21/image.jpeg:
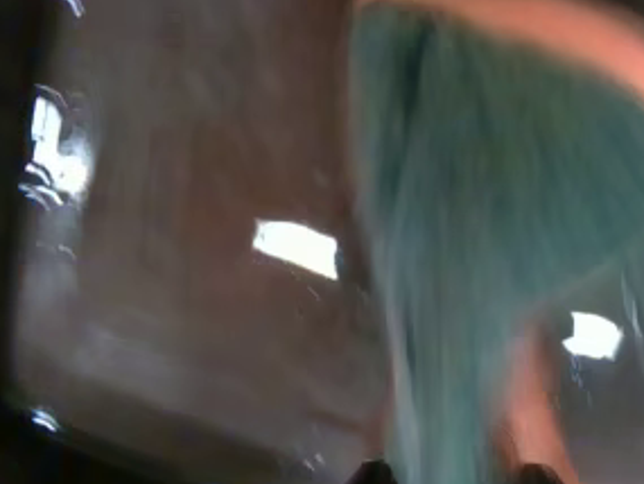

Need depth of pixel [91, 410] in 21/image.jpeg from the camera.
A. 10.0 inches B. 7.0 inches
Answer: B
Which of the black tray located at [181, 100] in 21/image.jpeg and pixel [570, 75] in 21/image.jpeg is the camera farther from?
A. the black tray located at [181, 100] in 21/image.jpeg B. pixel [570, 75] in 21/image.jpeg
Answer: A
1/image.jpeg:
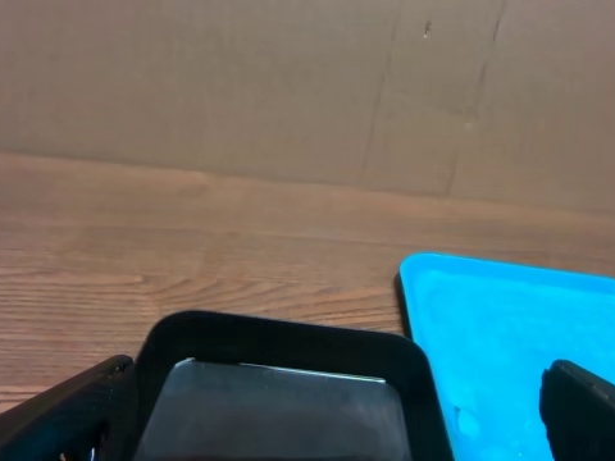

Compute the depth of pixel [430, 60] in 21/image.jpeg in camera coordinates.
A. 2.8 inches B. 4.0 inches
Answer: B
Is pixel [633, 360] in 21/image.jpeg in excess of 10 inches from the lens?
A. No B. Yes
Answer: A
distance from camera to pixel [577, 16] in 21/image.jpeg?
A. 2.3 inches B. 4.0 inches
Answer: B
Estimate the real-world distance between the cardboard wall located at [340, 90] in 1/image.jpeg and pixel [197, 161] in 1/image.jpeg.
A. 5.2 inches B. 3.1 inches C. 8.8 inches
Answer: C
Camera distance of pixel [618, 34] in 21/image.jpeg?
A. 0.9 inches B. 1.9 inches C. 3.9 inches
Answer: C
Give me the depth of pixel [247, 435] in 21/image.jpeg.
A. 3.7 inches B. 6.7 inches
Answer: B
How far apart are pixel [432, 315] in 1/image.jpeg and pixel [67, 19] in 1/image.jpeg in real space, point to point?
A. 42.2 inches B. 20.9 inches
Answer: B
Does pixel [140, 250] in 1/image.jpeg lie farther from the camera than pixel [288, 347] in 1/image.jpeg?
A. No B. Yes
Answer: B
